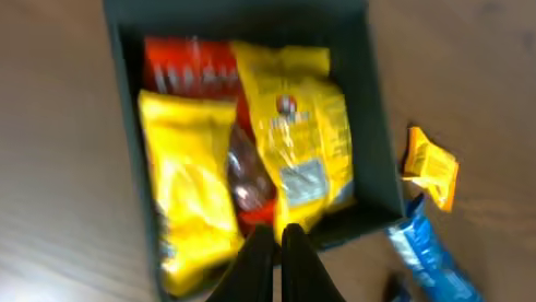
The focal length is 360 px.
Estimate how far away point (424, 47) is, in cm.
42.7
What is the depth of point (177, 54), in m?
0.273
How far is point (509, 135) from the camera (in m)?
0.472
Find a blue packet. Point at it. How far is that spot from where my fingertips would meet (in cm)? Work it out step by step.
Where the fingertips would meet: at (271, 242), depth ≈ 9.5 cm
Blue packet: at (453, 294), depth ≈ 36.0 cm
Forward = object depth − fingertip depth = 36.0 − 9.5 = 26.5 cm
Right of the fingertips ≈ 18.4 cm
Down from the fingertips ≈ 14.9 cm
Total distance = √(forward² + right² + down²) = √(26.5² + 18.4² + 14.9²) = 35.5 cm
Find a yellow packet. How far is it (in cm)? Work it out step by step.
Pixel: (187, 125)
Opposite edges: (186, 100), (209, 267)
Size in pixels = √((209 − 186)² + (267 − 100)²) = 169 px
Physical size ≈ 11.6 cm
Distance from the camera = focal length × physical size ÷ size in pixels = 360 × 11.6 ÷ 169 = 24.7 cm
